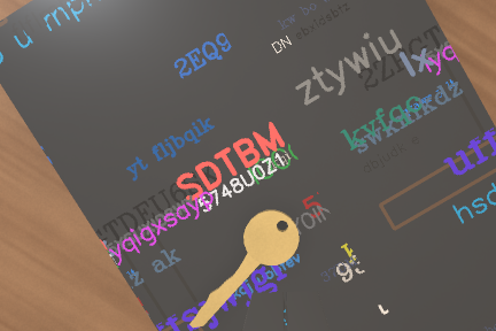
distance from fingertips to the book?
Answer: Approximately 2.6 in.
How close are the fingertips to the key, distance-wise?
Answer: Approximately 2.0 in.
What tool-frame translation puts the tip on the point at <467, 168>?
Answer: Right by 2.5 in; up by 0.3 in; forward by 2.3 in.
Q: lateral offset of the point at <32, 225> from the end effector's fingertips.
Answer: Left by 4.0 in.
